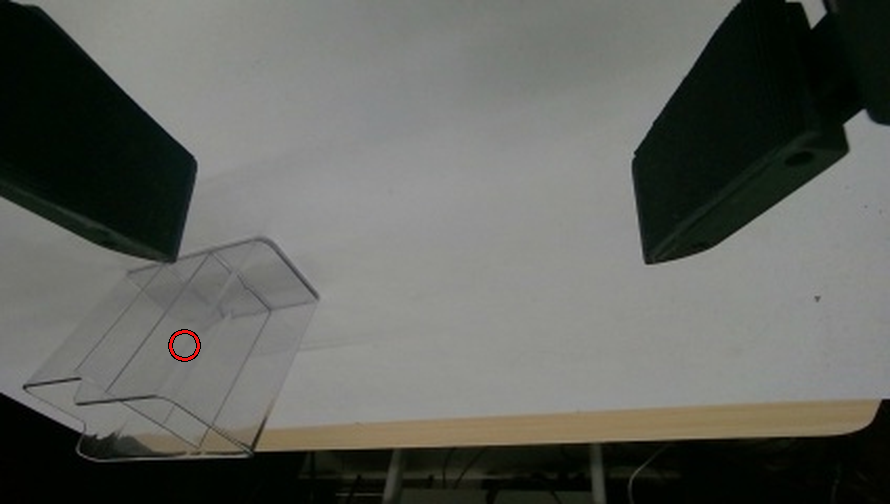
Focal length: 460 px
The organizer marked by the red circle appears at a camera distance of 211 millimetres.
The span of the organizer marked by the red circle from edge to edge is 161 millimetres.
